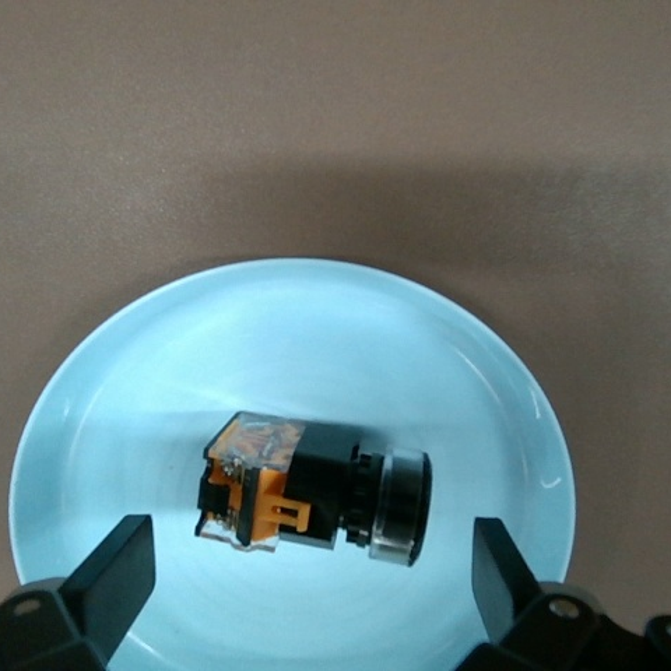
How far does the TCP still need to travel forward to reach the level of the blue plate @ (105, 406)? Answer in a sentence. The approach depth from the fingertips to the blue plate @ (105, 406) is about 15 millimetres.
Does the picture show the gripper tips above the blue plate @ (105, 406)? No.
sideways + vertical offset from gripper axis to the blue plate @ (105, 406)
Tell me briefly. Go 68 millimetres to the left and 40 millimetres up.
